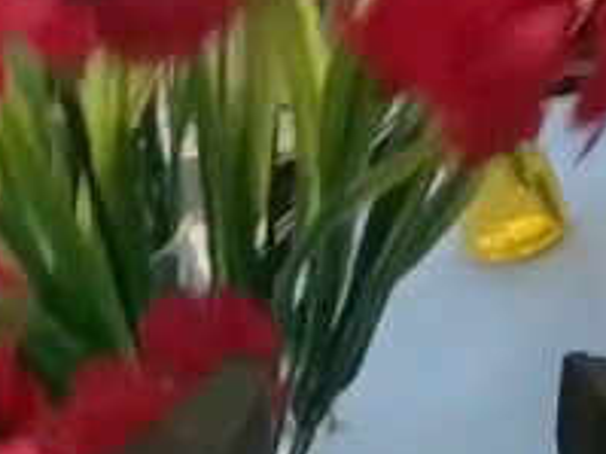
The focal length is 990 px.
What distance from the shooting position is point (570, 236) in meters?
0.587

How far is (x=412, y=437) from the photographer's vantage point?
48.0 cm

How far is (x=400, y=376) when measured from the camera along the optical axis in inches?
20.80

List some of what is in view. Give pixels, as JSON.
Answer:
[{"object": "red flowers", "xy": [111, 4]}]

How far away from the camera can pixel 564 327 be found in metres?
0.509

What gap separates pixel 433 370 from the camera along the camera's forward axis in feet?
1.714
